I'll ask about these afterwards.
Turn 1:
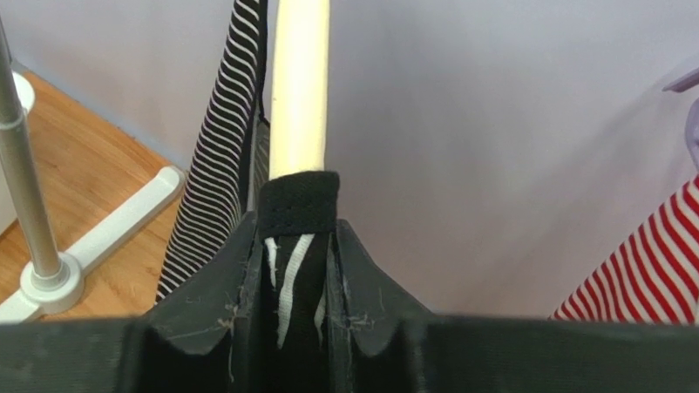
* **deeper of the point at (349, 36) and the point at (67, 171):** point at (67, 171)
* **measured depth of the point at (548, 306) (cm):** 54.9
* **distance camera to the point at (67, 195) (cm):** 63.2
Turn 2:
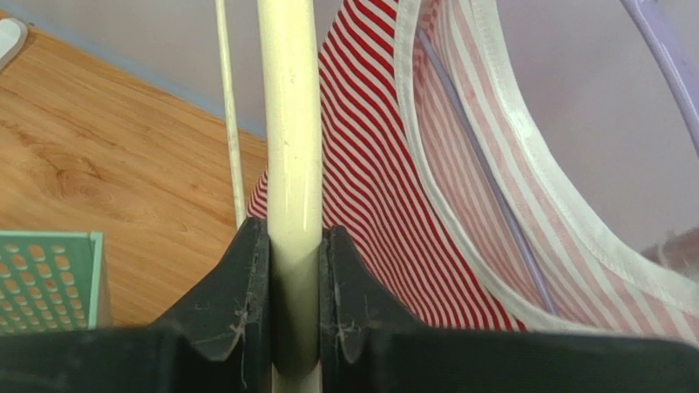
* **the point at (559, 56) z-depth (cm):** 47.6
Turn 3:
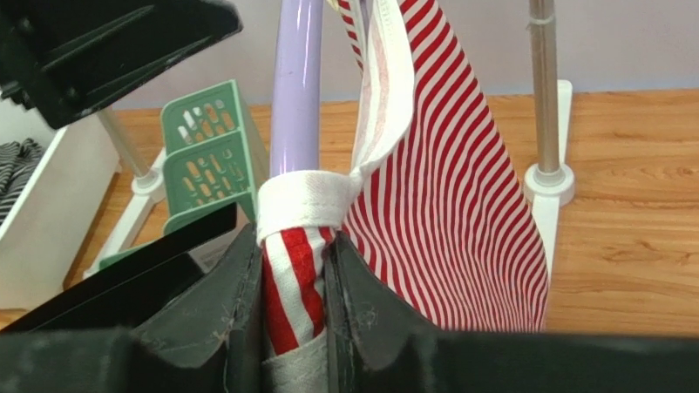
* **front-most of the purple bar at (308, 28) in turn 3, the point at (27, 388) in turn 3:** point at (27, 388) in turn 3
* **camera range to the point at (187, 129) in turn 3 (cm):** 58.4
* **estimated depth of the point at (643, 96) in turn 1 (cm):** 38.3
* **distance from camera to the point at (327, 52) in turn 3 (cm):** 87.3
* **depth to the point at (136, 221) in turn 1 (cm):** 61.3
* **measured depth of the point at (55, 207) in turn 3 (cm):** 75.4
